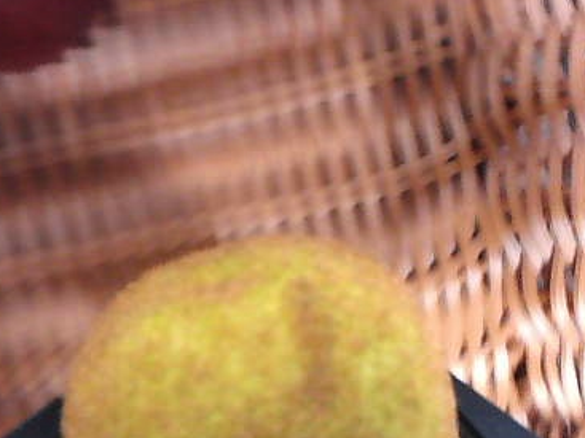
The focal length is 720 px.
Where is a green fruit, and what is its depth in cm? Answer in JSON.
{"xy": [262, 437], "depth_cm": 8.2}
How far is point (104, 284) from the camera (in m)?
0.14
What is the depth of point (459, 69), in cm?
14.0
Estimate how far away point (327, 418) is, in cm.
8.3
